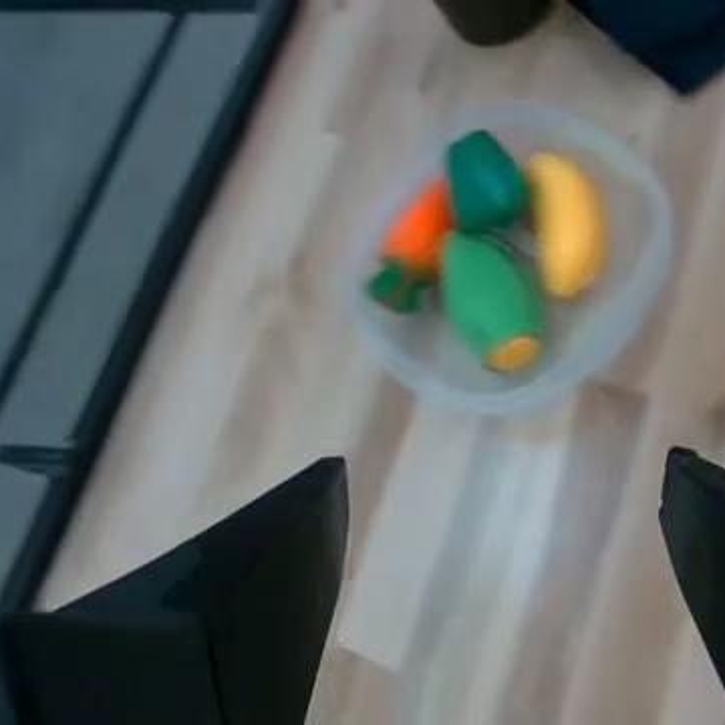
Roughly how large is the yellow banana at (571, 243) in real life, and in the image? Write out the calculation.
Physical size ≈ 8.3 cm
Edge pixels: (561, 155), (577, 293)
Size in the image = √((577 - 561)² + (293 - 155)²) = 139 px
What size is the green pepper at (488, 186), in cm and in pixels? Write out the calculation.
Physical size ≈ 5.8 cm
Edge pixels: (482, 130), (494, 228)
Size in the image = √((494 - 482)² + (228 - 130)²) = 99 px
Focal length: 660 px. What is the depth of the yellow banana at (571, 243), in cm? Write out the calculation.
Depth = focal length × physical size / size in the image = 660 × 8.3 / 139 = 39.4 cm
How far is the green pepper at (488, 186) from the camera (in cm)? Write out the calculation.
Depth = focal length × physical size / size in the image = 660 × 5.8 / 99 = 38.7 cm
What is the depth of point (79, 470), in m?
0.462
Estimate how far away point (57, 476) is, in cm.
45.8
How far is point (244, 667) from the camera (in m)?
0.066
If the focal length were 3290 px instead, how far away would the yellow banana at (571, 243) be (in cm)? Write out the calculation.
Depth = focal length × physical size / size in the image = 3290 × 8.3 / 139 = 196.5 cm
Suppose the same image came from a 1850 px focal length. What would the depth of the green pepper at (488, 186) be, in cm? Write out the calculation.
Depth = focal length × physical size / size in the image = 1850 × 5.8 / 99 = 108.4 cm
